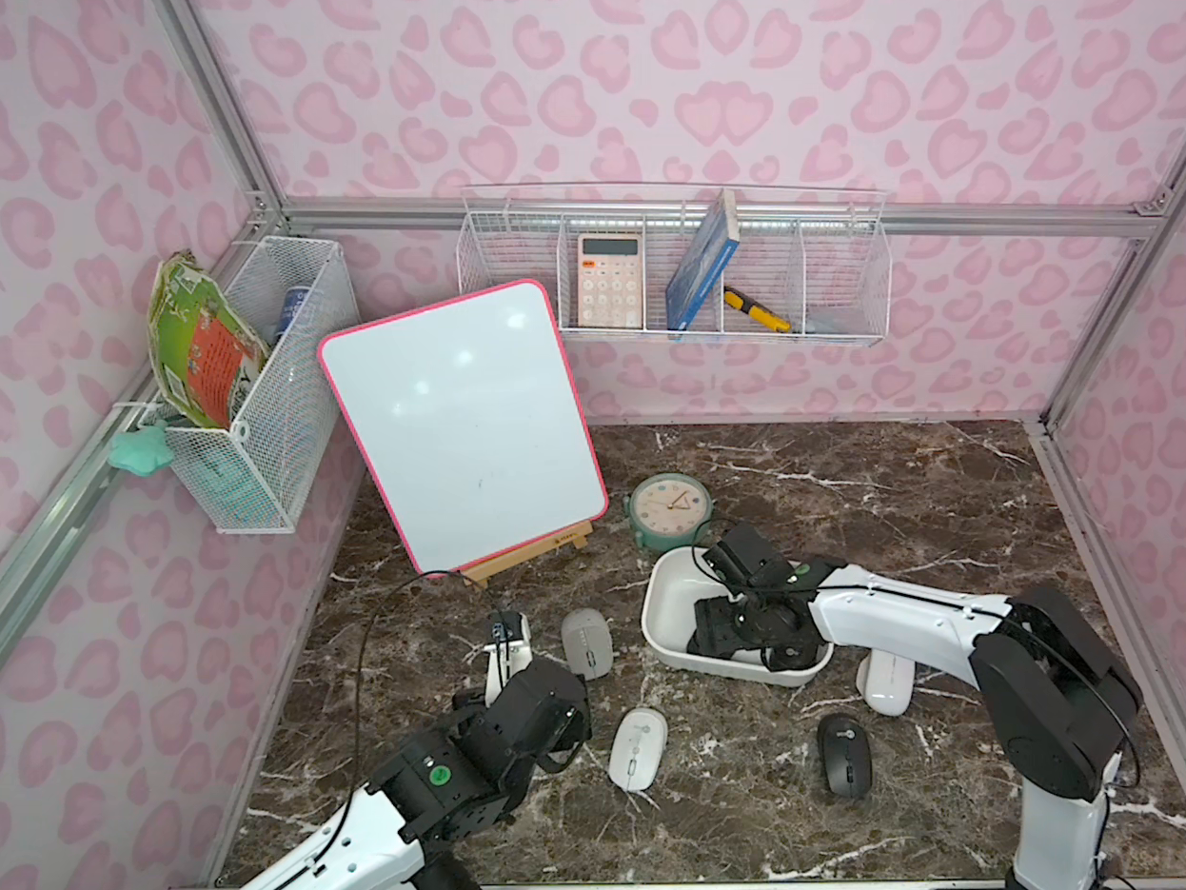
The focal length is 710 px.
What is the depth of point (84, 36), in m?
0.68
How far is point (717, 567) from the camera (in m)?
0.77
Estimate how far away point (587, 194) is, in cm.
96.9
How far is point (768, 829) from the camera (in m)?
0.82
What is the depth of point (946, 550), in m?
1.06
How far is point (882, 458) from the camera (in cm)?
118.6
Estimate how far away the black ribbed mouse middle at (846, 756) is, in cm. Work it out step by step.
True size ≈ 9.8 cm
Edge pixels: (846, 714), (846, 799)
Apparent size = 799 - 714 = 85 px
Depth = focal length · true size / apparent size = 710 · 9.8 / 85 = 81.9 cm
